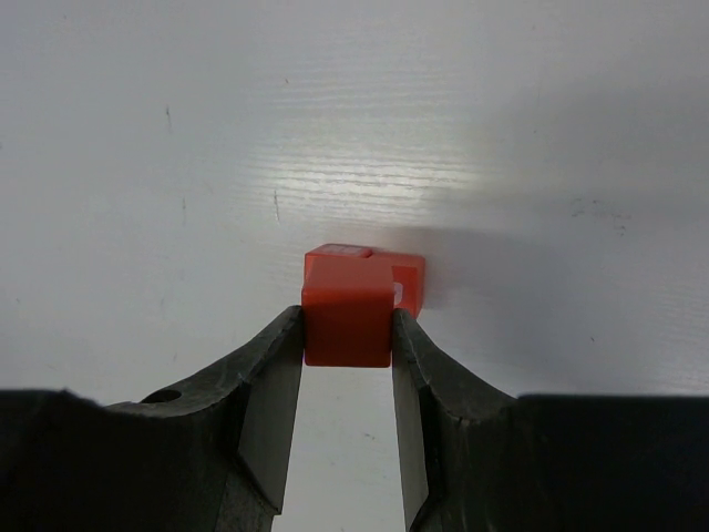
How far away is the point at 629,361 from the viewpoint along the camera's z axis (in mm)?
222

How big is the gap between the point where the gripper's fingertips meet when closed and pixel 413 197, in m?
0.105

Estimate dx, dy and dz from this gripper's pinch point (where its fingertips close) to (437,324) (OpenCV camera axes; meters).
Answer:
(0.047, 0.015, 0.095)

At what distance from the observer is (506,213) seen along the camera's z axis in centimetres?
22.3

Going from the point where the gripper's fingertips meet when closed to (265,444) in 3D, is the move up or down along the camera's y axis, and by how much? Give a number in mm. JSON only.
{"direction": "down", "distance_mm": 20}

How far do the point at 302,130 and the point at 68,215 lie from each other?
0.183 metres

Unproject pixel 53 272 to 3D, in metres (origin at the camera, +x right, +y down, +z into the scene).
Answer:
(-0.224, 0.007, 0.310)

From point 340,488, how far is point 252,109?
243 millimetres

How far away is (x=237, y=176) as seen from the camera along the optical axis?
25.7cm

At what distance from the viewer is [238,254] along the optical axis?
10.54 inches

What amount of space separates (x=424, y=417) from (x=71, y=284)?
325 millimetres

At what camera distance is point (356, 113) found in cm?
23.2

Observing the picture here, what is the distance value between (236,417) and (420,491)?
0.111 ft

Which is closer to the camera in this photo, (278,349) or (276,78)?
(278,349)

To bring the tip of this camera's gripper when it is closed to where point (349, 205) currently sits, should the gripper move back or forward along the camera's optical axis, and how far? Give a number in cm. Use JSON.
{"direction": "forward", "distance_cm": 9.4}

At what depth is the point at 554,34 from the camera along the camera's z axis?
20.1 cm

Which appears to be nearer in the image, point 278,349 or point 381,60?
point 278,349

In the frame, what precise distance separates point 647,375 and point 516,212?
10.7 centimetres

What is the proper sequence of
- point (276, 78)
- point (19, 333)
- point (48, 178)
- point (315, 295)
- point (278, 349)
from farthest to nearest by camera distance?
point (19, 333) > point (48, 178) > point (276, 78) > point (315, 295) > point (278, 349)

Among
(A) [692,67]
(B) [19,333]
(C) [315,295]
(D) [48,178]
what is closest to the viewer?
(C) [315,295]

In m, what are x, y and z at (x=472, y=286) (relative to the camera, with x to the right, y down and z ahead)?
(0.058, 0.013, 0.235)

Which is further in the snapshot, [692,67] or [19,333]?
[19,333]

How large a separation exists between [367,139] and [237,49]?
91 millimetres

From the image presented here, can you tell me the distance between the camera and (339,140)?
237mm

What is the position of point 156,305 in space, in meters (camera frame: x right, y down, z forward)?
(-0.140, 0.029, 0.292)

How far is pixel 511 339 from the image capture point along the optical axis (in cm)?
23.5

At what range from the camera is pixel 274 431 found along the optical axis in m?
0.101
